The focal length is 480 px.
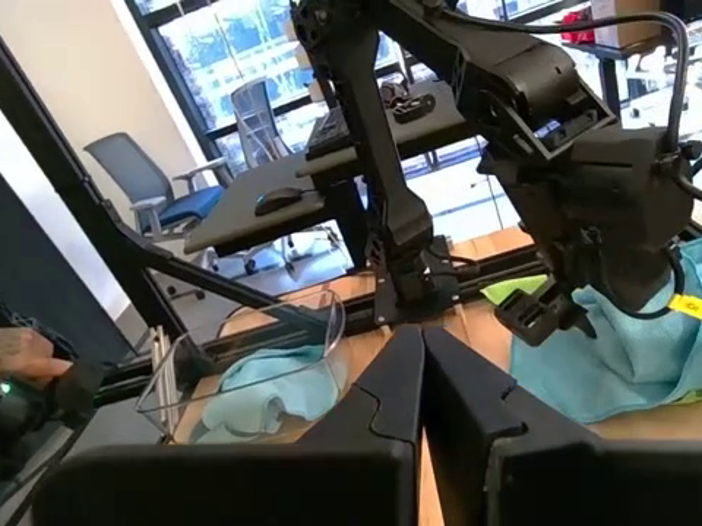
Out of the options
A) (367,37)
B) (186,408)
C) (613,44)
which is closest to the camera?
(367,37)

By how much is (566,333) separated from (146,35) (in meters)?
3.694

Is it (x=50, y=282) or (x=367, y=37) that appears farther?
(x=50, y=282)

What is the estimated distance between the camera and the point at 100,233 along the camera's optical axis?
2.102 ft

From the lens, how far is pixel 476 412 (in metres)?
0.065

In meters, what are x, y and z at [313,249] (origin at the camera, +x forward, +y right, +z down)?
(3.332, -0.253, -0.097)

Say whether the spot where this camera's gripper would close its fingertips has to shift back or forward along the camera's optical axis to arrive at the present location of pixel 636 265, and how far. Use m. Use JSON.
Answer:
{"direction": "forward", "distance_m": 0.218}

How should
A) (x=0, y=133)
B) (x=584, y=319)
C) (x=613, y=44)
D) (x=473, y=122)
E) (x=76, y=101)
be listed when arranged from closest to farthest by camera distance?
(x=473, y=122) < (x=584, y=319) < (x=613, y=44) < (x=0, y=133) < (x=76, y=101)

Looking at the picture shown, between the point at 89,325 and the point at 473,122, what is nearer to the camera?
the point at 473,122

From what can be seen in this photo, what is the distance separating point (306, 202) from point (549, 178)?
0.851 metres

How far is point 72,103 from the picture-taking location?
3168 millimetres

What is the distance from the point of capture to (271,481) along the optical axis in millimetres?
35

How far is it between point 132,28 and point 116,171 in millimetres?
1003

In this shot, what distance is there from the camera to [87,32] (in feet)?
10.391

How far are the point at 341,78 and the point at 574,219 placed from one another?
29.5 cm

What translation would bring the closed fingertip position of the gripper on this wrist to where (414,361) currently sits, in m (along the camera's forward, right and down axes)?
(-0.025, -0.006, -0.001)

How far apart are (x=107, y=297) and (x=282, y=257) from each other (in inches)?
43.67

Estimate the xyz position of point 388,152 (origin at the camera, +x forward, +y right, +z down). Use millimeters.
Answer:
(568, 46, -133)

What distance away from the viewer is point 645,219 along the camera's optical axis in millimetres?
284

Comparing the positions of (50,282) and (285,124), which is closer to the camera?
(50,282)

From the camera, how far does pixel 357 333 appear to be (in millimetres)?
699

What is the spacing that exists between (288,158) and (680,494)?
5.240 feet

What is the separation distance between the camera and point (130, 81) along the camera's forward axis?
11.002 ft

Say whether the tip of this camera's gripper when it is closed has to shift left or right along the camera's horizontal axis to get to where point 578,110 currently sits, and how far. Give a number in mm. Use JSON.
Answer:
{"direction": "right", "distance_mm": 147}

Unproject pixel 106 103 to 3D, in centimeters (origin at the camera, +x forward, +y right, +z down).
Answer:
(328.2, -164.7, -108.0)

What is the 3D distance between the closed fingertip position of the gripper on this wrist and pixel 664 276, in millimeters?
312

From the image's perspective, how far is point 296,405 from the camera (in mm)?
556
